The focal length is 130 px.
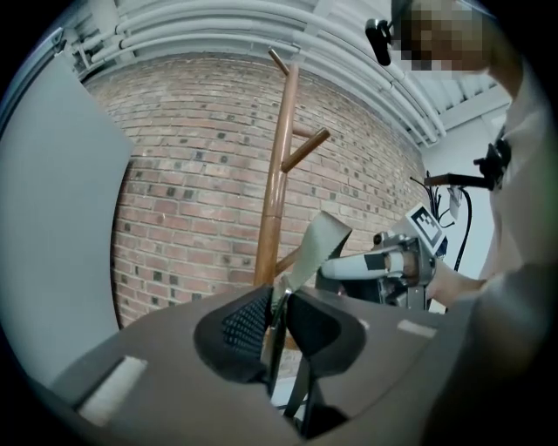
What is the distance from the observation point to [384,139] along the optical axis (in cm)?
86.0

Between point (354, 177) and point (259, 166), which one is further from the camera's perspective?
point (354, 177)

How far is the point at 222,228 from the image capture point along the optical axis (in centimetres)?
49.3

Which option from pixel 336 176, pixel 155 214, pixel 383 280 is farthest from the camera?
pixel 336 176

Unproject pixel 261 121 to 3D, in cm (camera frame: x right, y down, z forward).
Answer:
(-8.1, -50.8, 56.4)

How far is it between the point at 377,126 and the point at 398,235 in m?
1.332

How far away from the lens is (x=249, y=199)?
52.7 centimetres

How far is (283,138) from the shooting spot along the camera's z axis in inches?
8.36

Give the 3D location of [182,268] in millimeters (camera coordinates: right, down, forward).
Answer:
(-380, 187, 439)

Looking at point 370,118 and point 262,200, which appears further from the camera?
point 370,118

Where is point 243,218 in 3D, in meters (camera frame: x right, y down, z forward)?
(-0.138, -0.015, 0.516)

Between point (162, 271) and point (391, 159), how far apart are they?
1.679m

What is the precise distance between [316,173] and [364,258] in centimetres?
57.1

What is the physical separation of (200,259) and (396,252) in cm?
57.0

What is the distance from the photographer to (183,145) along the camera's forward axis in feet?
1.521

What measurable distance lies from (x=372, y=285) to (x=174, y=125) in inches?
35.05

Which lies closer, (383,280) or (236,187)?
(383,280)

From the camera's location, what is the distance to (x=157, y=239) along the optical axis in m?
0.419

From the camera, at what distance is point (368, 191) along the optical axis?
0.713m

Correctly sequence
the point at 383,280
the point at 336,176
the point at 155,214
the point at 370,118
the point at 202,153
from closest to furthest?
the point at 383,280 < the point at 155,214 < the point at 202,153 < the point at 336,176 < the point at 370,118

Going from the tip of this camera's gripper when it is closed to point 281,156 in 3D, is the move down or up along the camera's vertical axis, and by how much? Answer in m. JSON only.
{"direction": "up", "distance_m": 0.163}

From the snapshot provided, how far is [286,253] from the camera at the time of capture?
0.550 metres

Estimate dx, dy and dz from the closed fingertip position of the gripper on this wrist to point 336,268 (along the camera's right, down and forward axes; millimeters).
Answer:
(58, 0, 28)

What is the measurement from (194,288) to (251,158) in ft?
1.967

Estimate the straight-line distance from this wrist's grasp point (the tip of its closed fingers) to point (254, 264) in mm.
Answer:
435

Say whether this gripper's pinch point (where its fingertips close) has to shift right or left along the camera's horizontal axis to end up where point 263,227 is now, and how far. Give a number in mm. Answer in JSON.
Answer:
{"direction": "left", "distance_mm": 29}

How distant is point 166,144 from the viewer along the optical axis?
441mm
